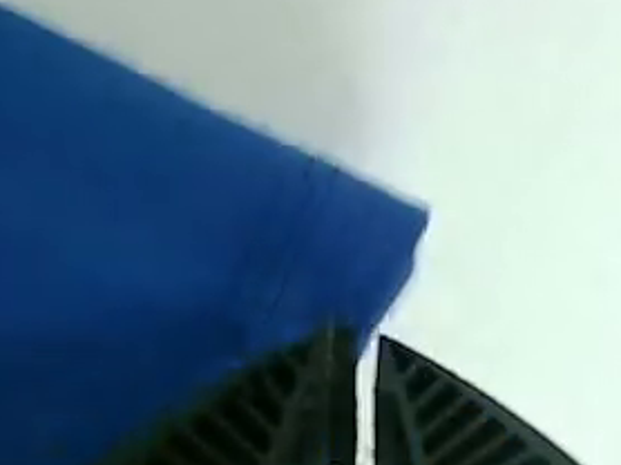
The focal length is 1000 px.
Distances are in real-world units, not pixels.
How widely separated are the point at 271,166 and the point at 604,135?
0.06 meters

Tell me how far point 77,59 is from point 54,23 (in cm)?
1.8

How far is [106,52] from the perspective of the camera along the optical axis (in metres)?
0.17

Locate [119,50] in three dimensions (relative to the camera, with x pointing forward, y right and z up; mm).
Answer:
(167, -31, 29)

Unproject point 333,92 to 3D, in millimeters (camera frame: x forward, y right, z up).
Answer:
(167, 4, 23)

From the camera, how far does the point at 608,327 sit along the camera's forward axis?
0.17 meters

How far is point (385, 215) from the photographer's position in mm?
153

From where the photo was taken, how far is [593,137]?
0.17m

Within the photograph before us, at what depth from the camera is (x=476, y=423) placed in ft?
0.37

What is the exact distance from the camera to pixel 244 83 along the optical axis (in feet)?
0.55

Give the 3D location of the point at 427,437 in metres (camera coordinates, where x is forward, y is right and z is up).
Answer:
(0.111, 0.013, -0.023)

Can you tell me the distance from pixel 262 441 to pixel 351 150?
6.7cm

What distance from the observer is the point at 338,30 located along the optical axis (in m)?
0.17

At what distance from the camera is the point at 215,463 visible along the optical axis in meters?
0.11

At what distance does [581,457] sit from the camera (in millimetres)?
172
